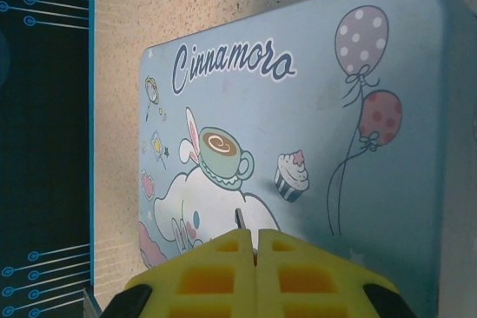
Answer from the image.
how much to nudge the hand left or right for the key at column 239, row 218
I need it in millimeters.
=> Left: 6 millimetres
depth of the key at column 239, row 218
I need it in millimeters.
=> Roughly 120 millimetres
